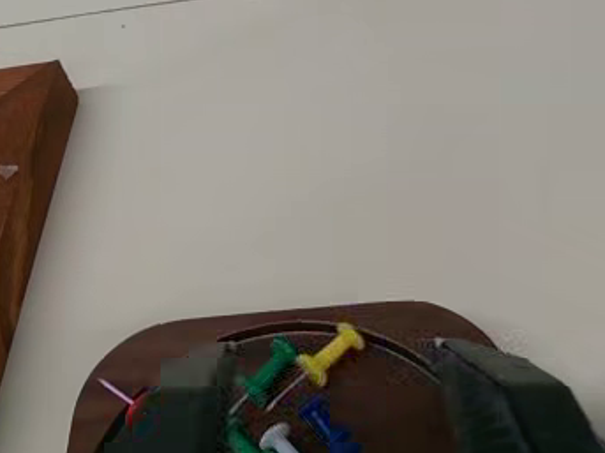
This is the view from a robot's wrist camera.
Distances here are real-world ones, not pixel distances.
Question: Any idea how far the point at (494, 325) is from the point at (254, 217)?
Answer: 0.070 m

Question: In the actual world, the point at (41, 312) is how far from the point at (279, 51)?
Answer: 0.114 m

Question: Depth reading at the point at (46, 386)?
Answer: 0.166 m

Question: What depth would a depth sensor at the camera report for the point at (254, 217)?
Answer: 0.191 m

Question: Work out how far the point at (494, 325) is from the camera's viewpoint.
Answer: 0.161 m

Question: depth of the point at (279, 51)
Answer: 0.232 m

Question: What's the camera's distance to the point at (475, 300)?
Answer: 0.166 m

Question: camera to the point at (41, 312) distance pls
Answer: 0.180 m

